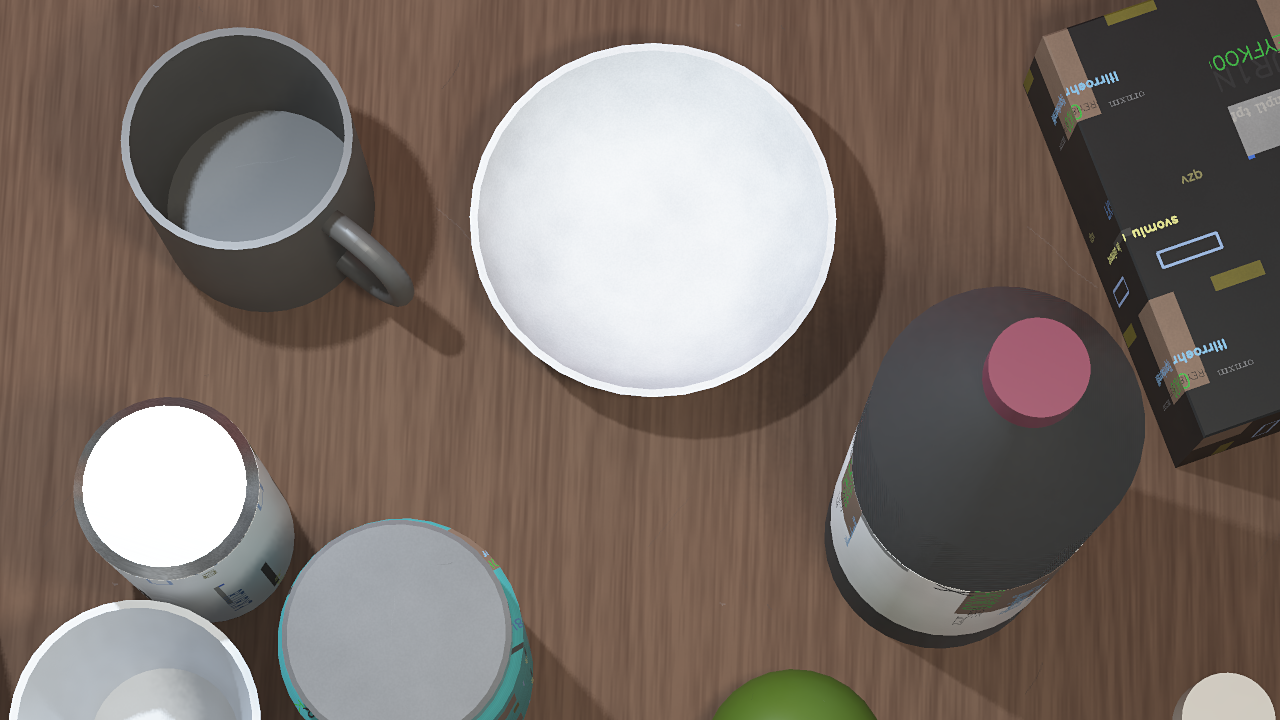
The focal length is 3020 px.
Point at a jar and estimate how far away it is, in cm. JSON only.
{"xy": [404, 629], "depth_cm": 104.8}
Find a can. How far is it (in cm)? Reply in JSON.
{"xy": [184, 508], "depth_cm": 106.7}
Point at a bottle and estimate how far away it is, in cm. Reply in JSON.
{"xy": [981, 464], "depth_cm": 92.2}
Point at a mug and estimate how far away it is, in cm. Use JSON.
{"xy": [255, 173], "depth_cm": 121.7}
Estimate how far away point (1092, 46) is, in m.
1.167
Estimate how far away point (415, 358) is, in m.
1.204
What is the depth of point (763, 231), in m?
1.207
